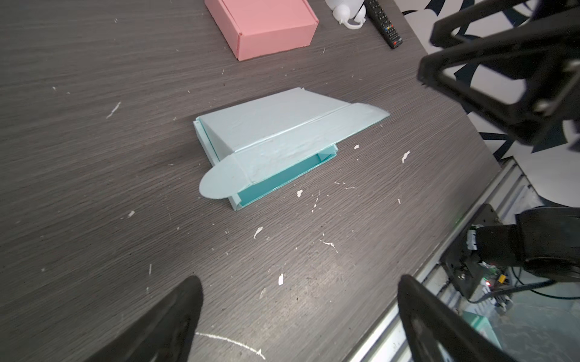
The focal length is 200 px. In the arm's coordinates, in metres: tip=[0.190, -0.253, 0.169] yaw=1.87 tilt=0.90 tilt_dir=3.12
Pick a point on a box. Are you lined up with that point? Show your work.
Box: at (269, 138)
Where the gripper would land if lowered straight down: (245, 270)
Gap right in the picture: about -0.004 m
Gap up in the picture: about 0.102 m
Picture right, in the arm's axes = (cos(yaw), sin(yaw)) = (cos(1.87), sin(1.87)) = (-0.295, 0.956)
Picture up, in the arm's axes = (-sin(yaw), cos(yaw)) = (-0.956, -0.295)
Move = gap right * picture right + gap up * picture up = -0.004 * (-0.295, 0.956) + 0.102 * (-0.956, -0.295) = (-0.096, -0.034) m
Target = tip + move = (0.190, -0.253) + (-0.096, -0.034) = (0.094, -0.287) m
Distance to move = sqrt((-0.096)^2 + (-0.034)^2) = 0.102 m
Lined up (within 0.02 m)? 0.102 >= 0.02, so no
